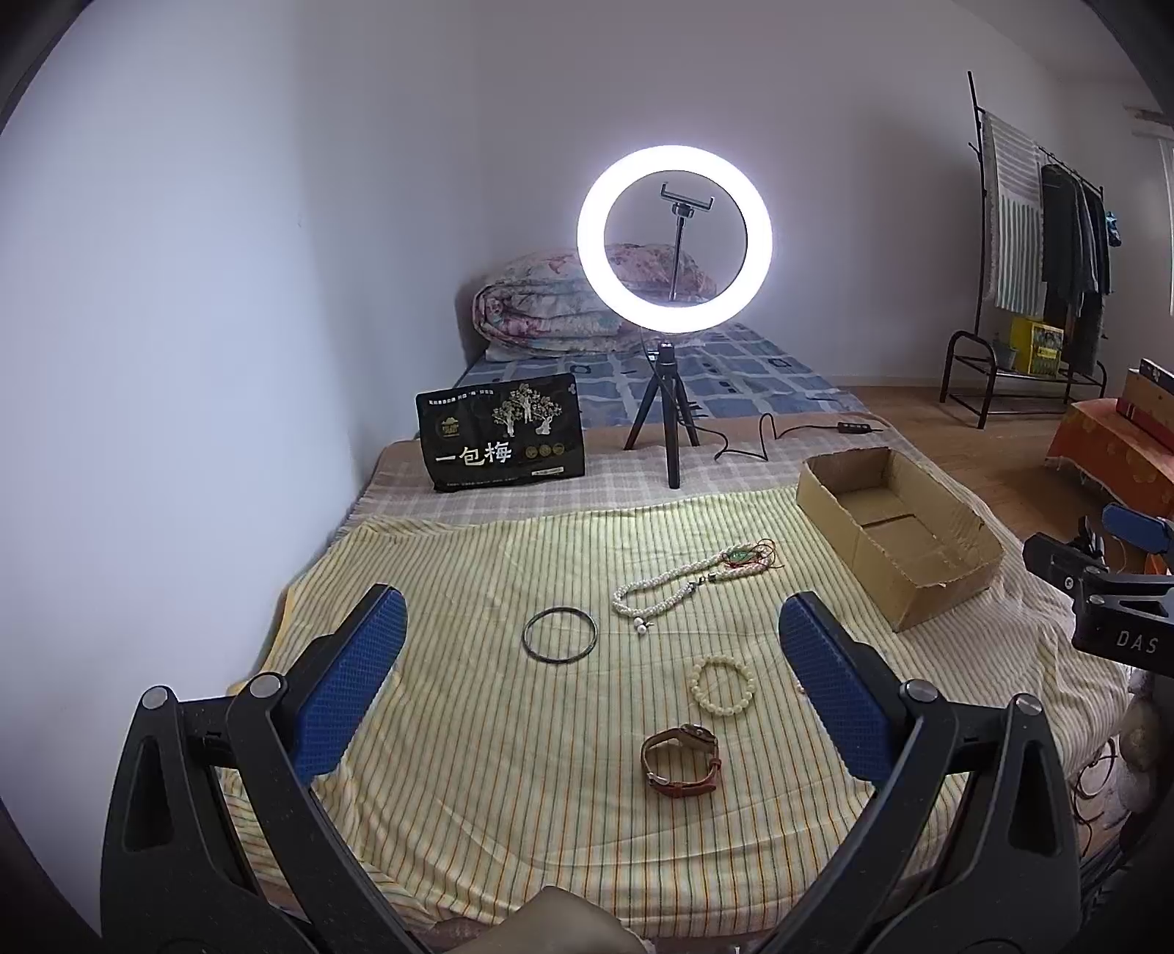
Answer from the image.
Since the black snack bag near x=503, y=434 won't move, the green-orange pendant must go to the left in the image to meet it.
For the brown leather watch to get to the black snack bag near x=503, y=434, it must be dragged across the image to the left.
Measured against the green-orange pendant, the yellow striped cloth near x=456, y=771 falls to the left in the image.
In distance from the camera, the yellow striped cloth near x=456, y=771 compared with the black snack bag near x=503, y=434 is closer.
the brown leather watch is the destination; in depth from the camera, the green-orange pendant goes closer
the on-screen vertical direction for getting the green-orange pendant to the brown leather watch is down
Toward the yellow striped cloth near x=456, y=771, the green-orange pendant must move in the image in this vertical direction: down.
